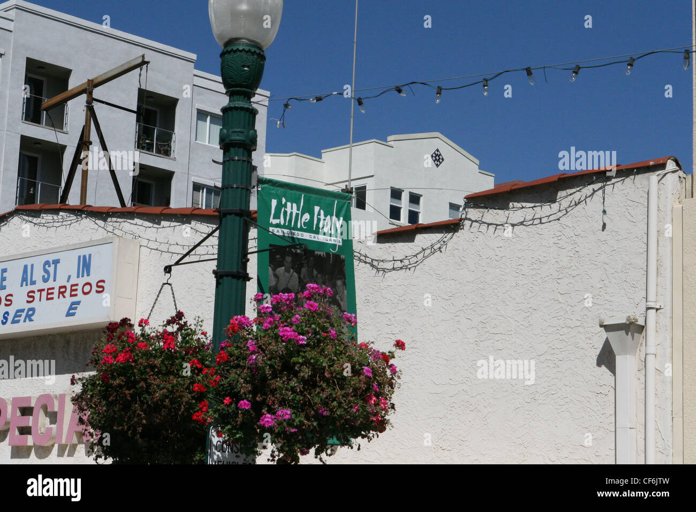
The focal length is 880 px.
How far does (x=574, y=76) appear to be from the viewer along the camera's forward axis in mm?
11477

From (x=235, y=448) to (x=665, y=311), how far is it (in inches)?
180

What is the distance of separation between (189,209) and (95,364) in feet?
14.0

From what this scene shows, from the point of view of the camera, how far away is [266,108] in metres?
40.0

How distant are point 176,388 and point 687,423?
5.00 m

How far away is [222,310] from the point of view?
22.0 feet

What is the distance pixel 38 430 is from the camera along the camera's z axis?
13.4m

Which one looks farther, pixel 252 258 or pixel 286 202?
pixel 252 258

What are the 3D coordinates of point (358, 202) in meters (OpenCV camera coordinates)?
(0.47, -2.26, 37.38)

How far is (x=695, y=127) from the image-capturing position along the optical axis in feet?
31.1

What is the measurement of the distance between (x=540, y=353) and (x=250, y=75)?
189 inches

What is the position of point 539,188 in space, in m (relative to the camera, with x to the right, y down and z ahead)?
(2.22, -0.78, 10.18)

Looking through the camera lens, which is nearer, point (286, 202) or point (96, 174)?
point (286, 202)

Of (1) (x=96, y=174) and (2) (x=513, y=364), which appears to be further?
(1) (x=96, y=174)

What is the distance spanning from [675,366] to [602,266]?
1322 mm

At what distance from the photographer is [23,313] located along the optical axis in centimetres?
1400

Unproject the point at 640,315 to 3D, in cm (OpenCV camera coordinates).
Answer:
(300, 61, 904)

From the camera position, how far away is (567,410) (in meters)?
9.48

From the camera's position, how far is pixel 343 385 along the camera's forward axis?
23.8 feet

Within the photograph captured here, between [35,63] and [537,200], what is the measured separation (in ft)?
87.1

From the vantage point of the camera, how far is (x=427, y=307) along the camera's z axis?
11.0 m
